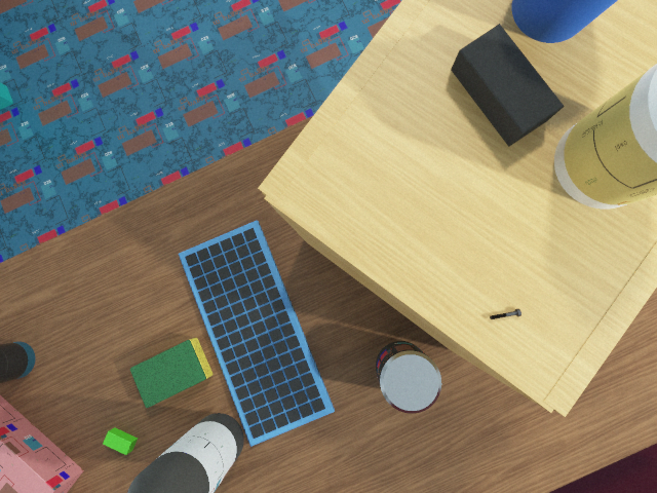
From the camera's point of view, is the can at pixel (408, 377) or the spot at (99, 248) farther away?
The spot at (99, 248).
how far is it the can at pixel (408, 377) to the box at pixel (505, 85)
I need it in cm.
Around 34.4 centimeters.
What's the range from the camera to the box at pixel (505, 85) in cm?
Around 29.6 centimeters.
is the camera less than 100 centimeters away from the keyboard at pixel (256, 333)
Yes.
Based on this photo, what's the distance between the keyboard at pixel (256, 333) and the block at pixel (120, 441) in cm?
Around 24.8 centimeters.
which one closer to camera, the spot at (428, 374) or the block at pixel (120, 441)?
The spot at (428, 374).
Estimate the distance from the camera to the spot at (556, 51). I need it in cm.
Around 32.6 centimeters.
